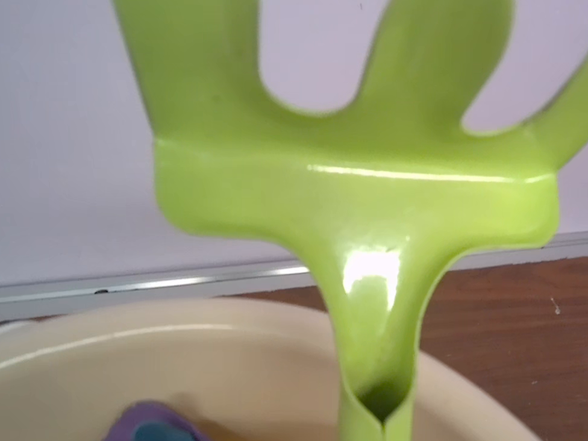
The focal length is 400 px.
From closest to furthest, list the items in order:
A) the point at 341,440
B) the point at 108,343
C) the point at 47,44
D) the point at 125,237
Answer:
the point at 341,440 → the point at 108,343 → the point at 47,44 → the point at 125,237

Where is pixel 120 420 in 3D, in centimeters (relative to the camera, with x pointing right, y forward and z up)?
(-4.6, 11.3, -5.1)

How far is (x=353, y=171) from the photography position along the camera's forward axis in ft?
0.26

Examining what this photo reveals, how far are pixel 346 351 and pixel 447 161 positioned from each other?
0.04 m

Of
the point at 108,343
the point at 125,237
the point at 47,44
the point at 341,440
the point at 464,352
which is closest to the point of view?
the point at 341,440

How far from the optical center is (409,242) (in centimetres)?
7.8

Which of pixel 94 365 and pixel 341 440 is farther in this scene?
pixel 94 365

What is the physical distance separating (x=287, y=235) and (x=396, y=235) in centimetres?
2.1

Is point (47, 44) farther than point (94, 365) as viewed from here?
Yes

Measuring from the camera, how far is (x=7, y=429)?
0.11 metres

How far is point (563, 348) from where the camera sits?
0.31m

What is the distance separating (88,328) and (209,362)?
1.20 inches

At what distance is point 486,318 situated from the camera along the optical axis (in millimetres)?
332

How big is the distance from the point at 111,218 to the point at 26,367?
0.26 meters

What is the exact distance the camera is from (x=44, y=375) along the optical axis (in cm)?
10.6

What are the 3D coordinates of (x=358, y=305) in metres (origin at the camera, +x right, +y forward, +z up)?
(0.013, 0.076, -0.016)

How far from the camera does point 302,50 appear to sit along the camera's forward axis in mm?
288

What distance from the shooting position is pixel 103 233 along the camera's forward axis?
361 mm

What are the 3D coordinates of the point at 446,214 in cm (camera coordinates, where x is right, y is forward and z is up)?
(3.1, 7.9, 0.1)

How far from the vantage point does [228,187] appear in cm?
7.8

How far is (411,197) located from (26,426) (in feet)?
0.35

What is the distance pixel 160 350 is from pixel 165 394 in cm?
1.4
